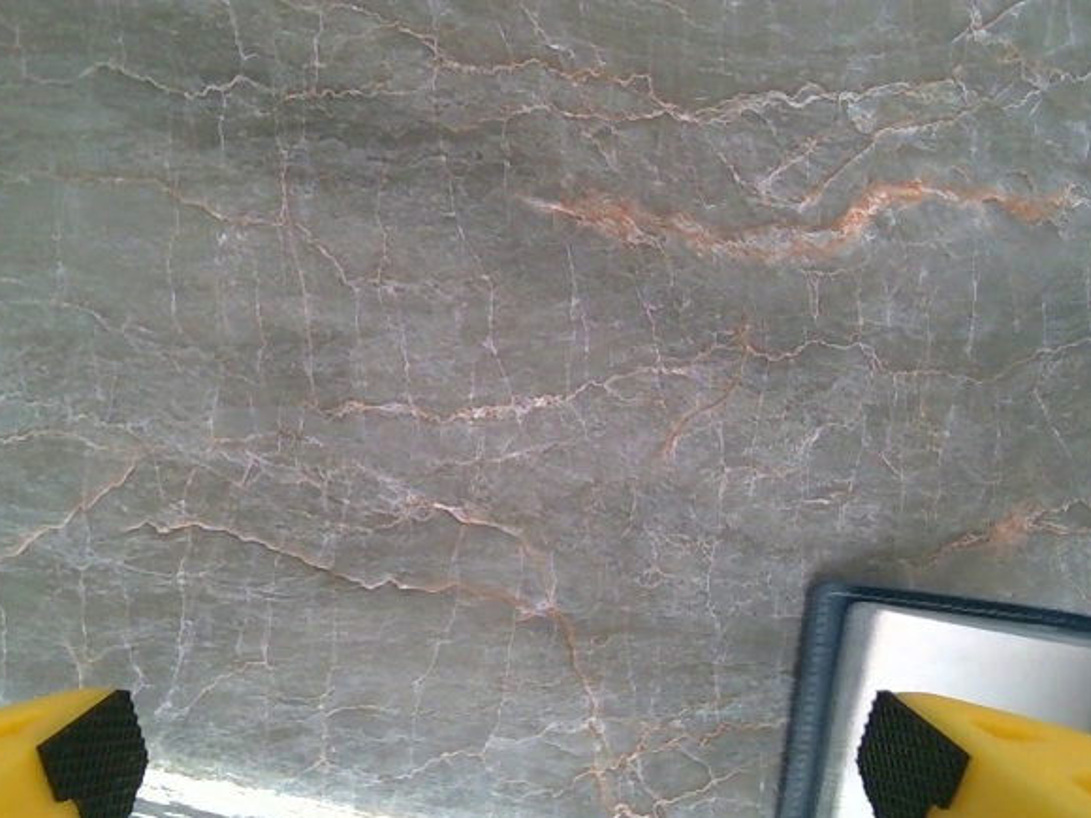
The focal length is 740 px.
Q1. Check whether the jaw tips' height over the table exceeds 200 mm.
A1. no

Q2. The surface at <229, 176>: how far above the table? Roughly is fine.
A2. 0 mm

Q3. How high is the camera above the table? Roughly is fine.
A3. 179 mm

